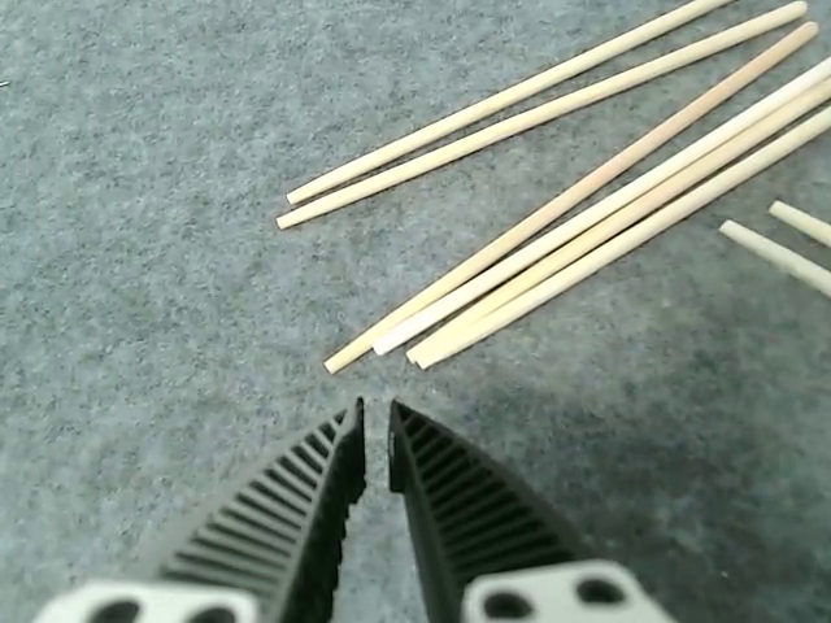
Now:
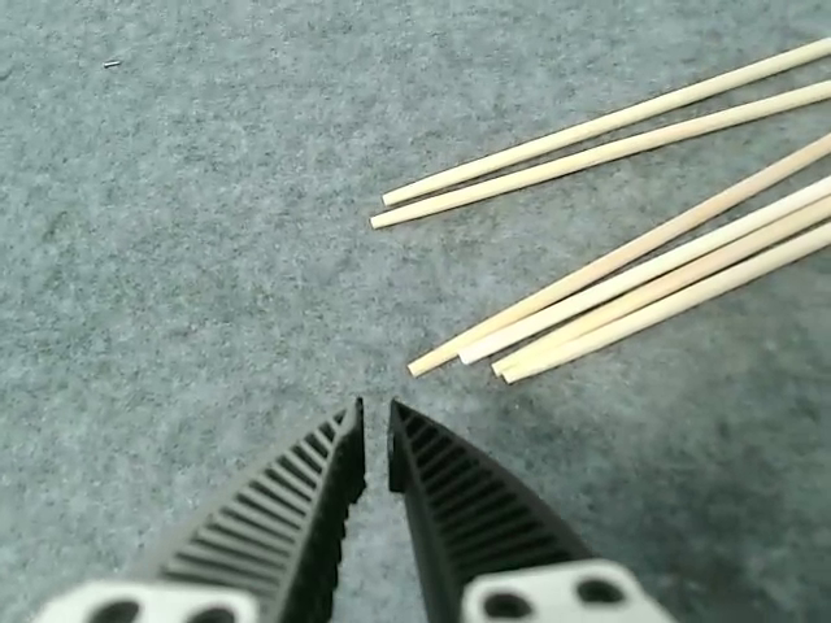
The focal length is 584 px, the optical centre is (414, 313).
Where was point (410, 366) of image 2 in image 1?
[327, 363]
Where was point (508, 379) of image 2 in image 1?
[422, 365]
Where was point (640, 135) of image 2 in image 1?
[532, 110]
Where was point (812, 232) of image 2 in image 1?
[698, 189]
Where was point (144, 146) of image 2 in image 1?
[42, 166]
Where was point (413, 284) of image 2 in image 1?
[325, 281]
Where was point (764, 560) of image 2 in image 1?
[671, 510]
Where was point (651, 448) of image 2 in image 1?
[562, 415]
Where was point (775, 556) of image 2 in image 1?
[685, 505]
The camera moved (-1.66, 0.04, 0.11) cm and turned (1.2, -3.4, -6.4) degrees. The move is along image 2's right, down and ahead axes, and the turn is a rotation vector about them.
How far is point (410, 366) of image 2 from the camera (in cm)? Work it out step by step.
In image 1: (327, 363)
Lens distortion: small
Without the rotation = (327, 363) rotated by (-1.2, 3.4, 6.4) degrees = (356, 367)
Disparity in x = 356 − 410 = -54 px
Pixels from centre = 356 − 414 = -58 px
Depth = (focal length × move right − pixels from centre × move ahead) ÷ disparity = (584 × (-1.66) − (-58) × 0.11) ÷ (-54) = (-969.44 − (-6.38)) ÷ (-54) = -963.06 ÷ (-54) = 17.8 cm
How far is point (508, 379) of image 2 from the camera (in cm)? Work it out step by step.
In image 1: (422, 365)
Lens distortion: small
Without the rotation = (422, 365) rotated by (-1.2, 3.4, 6.4) degrees = (450, 380)
Disparity in x = 450 − 508 = -58 px
Pixels from centre = 450 − 414 = 36 px
Depth = (focal length × move right − pixels from centre × move ahead) ÷ disparity = (584 × (-1.66) − 36 × 0.11) ÷ (-58) = (-969.44 − 3.96) ÷ (-58) = -973.4 ÷ (-58) = 16.8 cm
